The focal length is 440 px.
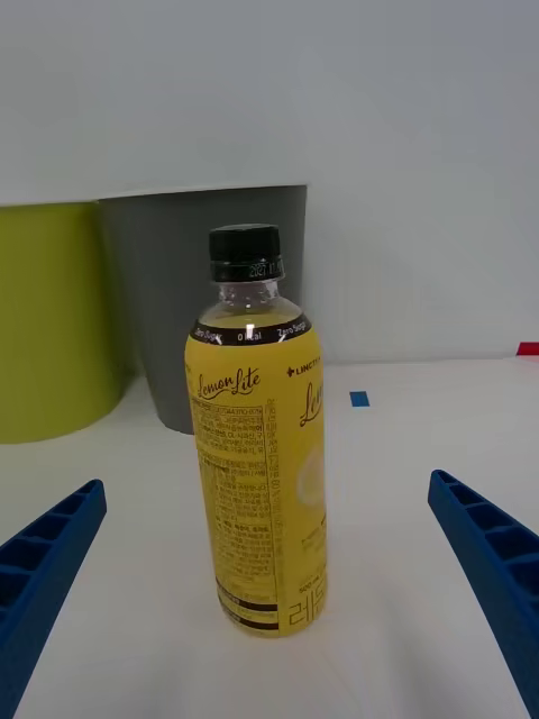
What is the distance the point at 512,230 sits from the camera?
52.0 centimetres

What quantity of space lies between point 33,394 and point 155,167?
289mm

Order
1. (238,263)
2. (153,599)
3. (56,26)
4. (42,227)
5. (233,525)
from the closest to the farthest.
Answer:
(238,263) → (233,525) → (153,599) → (42,227) → (56,26)

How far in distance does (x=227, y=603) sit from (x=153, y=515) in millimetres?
114

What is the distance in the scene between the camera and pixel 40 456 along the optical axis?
16.23 inches

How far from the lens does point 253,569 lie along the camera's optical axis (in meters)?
0.211

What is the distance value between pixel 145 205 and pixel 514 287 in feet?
1.486

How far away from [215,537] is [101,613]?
0.092m

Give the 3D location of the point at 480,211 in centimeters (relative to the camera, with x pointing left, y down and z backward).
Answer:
(-25.2, -17.7, -51.3)

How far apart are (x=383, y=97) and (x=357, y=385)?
31.9 centimetres

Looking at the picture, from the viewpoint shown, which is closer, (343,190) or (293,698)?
(293,698)

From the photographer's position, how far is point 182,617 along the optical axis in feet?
0.793

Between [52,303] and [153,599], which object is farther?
[52,303]

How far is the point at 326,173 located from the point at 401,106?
10.4 cm

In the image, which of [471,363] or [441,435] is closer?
[441,435]

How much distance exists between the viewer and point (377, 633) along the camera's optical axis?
226 millimetres

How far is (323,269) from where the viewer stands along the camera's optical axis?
54.7 centimetres

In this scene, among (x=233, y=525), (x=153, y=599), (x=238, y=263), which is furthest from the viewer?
(x=153, y=599)

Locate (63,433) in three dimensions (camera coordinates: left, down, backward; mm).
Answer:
(206, 72, -449)

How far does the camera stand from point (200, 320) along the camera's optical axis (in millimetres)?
191

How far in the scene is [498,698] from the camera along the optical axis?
19.4 cm

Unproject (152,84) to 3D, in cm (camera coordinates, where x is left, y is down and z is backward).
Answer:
(12.4, -30.5, -47.9)

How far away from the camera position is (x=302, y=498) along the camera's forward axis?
20.1cm
